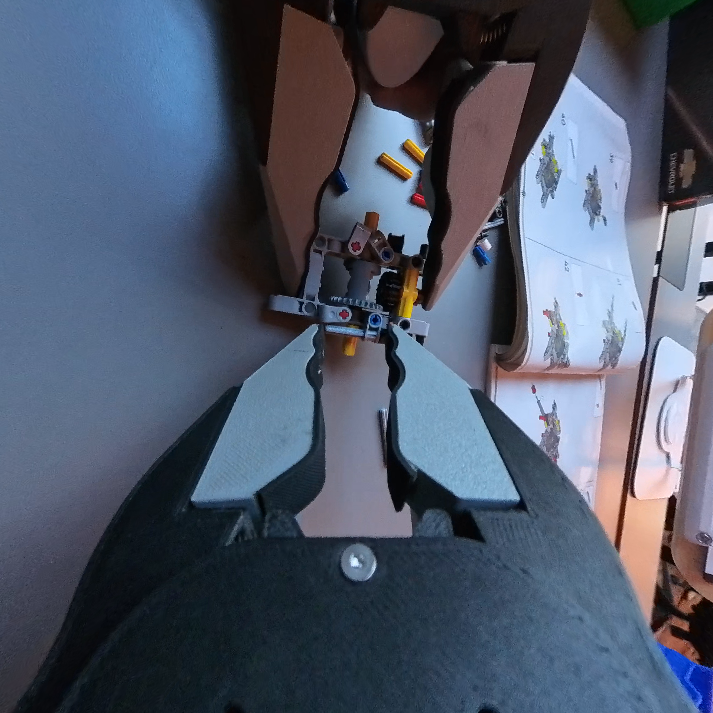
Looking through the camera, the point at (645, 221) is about 36.1 centimetres away.
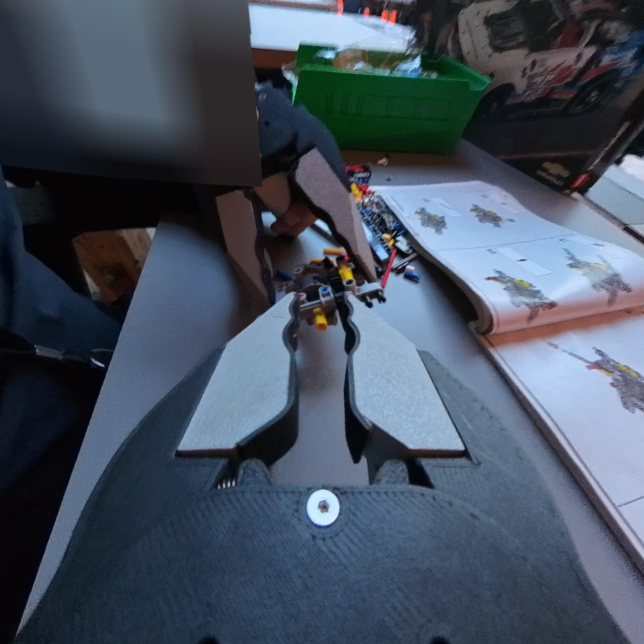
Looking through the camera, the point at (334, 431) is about 17.5 centimetres away.
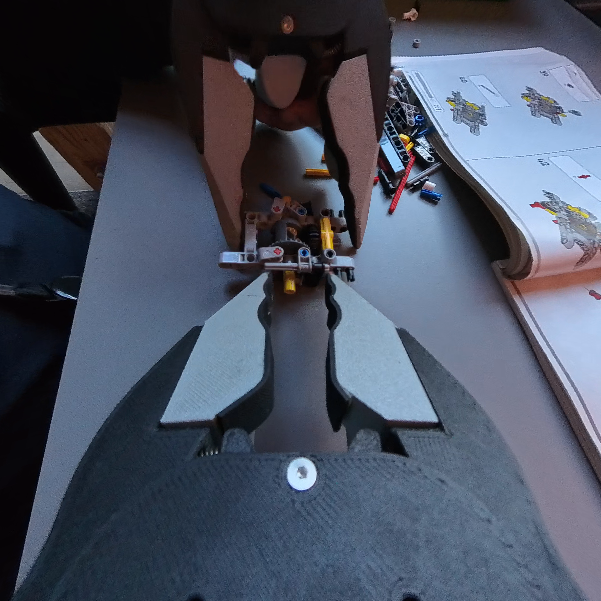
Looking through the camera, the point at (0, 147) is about 28.7 centimetres away.
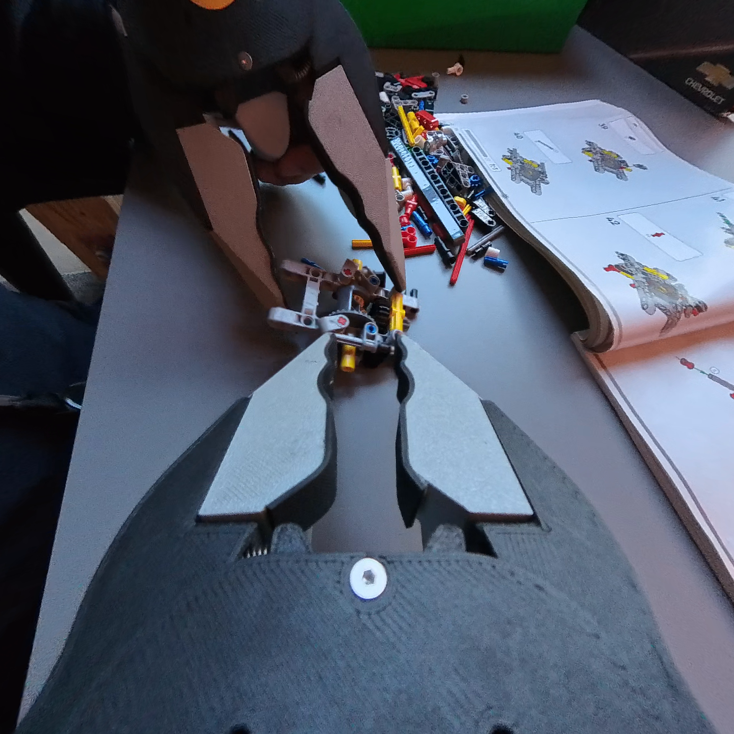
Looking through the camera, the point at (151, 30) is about 11.8 centimetres away.
